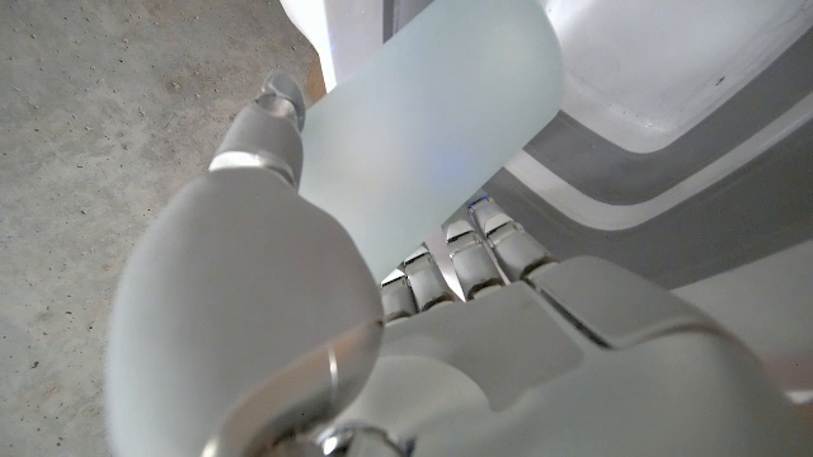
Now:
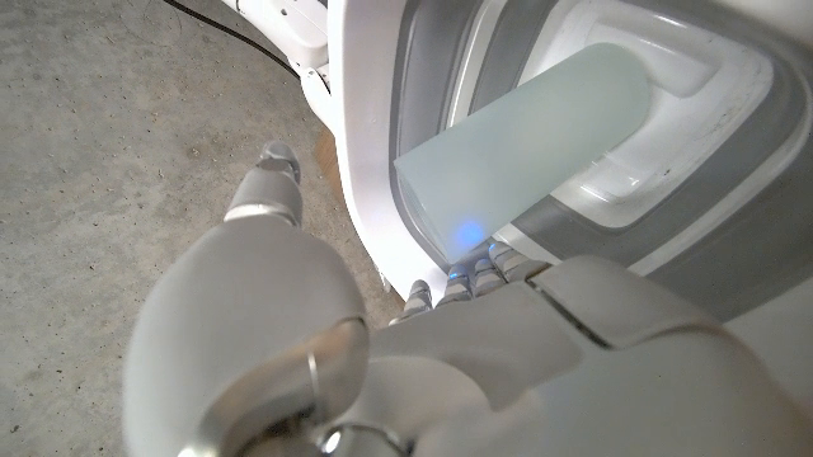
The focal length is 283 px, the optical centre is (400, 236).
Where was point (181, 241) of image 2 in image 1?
[172, 185]
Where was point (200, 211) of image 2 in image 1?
[188, 152]
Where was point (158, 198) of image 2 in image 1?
[142, 138]
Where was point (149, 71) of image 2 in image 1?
out of view
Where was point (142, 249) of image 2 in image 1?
[133, 193]
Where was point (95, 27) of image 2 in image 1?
out of view
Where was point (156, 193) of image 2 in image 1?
[140, 133]
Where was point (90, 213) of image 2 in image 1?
[72, 155]
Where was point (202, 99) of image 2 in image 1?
[177, 23]
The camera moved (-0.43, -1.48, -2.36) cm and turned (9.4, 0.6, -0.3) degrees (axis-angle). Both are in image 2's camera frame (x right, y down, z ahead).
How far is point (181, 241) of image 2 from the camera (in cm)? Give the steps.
Match in image 1: (172, 185)
Lens distortion: small
With the camera's turn undone = (172, 185) rotated by (-9.4, -0.6, 0.3) degrees = (171, 231)
Shift in x = 171 − 181 = -10 px
Pixels from centre = 171 − 400 = -229 px
Depth = (focal length × move right − pixels from centre × move ahead) ÷ shift = (283 × (-0.43) − (-229) × (-2.36)) ÷ (-10) = (-121.69 − 540.44) ÷ (-10) = -662.13 ÷ (-10) = 66.2 cm
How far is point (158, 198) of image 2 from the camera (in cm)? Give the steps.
Match in image 1: (142, 138)
Lens distortion: small, but non-square pixels can throw off triangulation
Depth ≈ 64.7 cm
